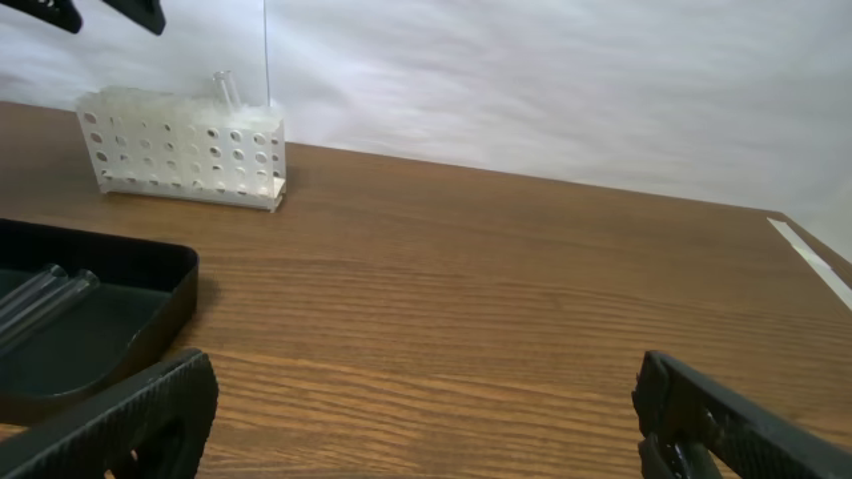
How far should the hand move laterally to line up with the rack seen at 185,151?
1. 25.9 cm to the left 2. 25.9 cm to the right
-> 1
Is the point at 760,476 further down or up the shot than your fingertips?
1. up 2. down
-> 2
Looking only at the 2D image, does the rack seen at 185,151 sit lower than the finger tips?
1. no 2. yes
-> 1
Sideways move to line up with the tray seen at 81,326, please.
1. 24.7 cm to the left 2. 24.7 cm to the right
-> 1
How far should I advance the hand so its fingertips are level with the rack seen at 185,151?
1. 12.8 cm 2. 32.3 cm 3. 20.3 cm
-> 2
